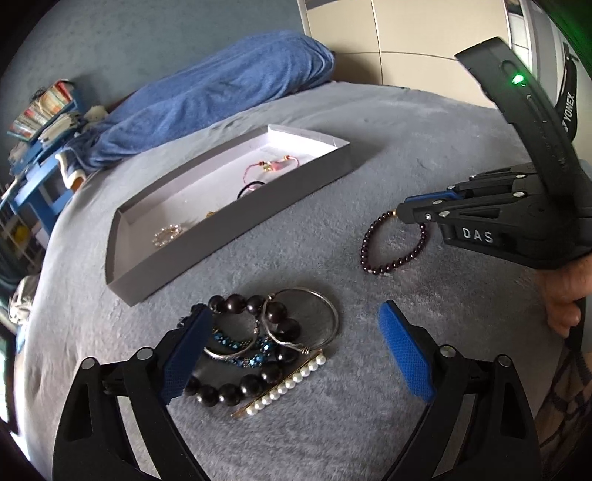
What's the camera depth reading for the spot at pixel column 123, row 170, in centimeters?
59.4 centimetres
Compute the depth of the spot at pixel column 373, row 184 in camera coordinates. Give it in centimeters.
23.4 centimetres
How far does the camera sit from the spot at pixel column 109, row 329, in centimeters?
15.7 centimetres
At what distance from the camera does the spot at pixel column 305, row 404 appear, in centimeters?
10.1 centimetres
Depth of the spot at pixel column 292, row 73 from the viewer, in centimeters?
78.6 centimetres
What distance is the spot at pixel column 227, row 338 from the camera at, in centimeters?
13.6 centimetres
